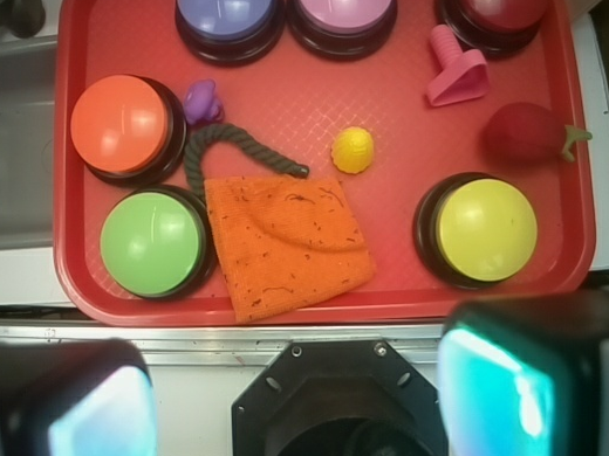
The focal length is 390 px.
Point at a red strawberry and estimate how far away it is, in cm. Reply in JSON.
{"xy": [526, 135], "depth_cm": 26.5}
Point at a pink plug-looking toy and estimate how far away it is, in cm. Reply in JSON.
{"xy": [457, 73], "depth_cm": 27.4}
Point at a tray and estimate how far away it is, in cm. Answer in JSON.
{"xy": [86, 290], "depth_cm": 28.5}
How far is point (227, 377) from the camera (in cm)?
28.4
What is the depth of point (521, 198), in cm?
26.5
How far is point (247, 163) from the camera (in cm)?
29.6
